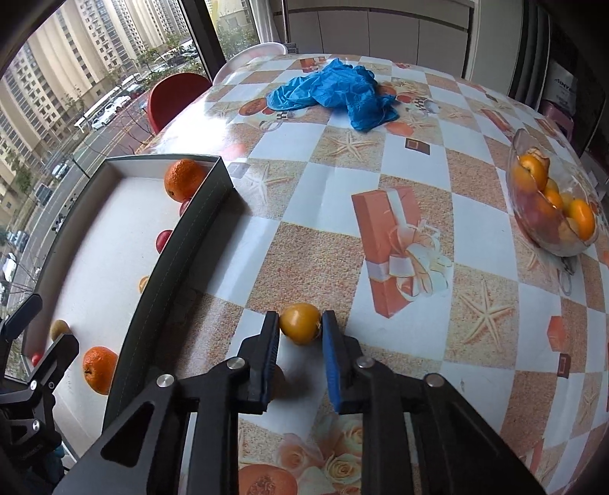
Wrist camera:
1. How far is the surface at (184, 321) away from the surface at (296, 232)? Measure in centimeters. A rough figure will do.
10
2. Is the camera closer to the surface at (300, 440) than to the surface at (102, 190)?
Yes
3. Of the two, the surface at (384, 133) and the surface at (185, 170), which is closest to the camera?
surface at (185, 170)
4. Report the depth value at the surface at (184, 321). Measure in centimeters. A rough figure will do.
14
5. Tell me the distance between the camera and the surface at (296, 232). Measure in centimeters. A rough figure will do.
16
6. Quick one: depth of the surface at (192, 370)? Measure in centimeters. A rough figure will do.
13
